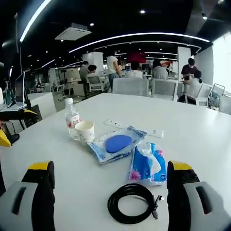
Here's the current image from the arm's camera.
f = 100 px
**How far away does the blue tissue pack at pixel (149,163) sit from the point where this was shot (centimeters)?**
Roughly 23.3 centimeters.

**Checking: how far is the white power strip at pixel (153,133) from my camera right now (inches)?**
16.8 inches or so.

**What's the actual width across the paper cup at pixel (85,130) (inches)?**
I'd estimate 2.5 inches.

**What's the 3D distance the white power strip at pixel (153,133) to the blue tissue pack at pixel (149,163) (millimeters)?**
I'd say 224 millimeters.

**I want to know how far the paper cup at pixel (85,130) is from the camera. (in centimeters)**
Around 34.9 centimeters.

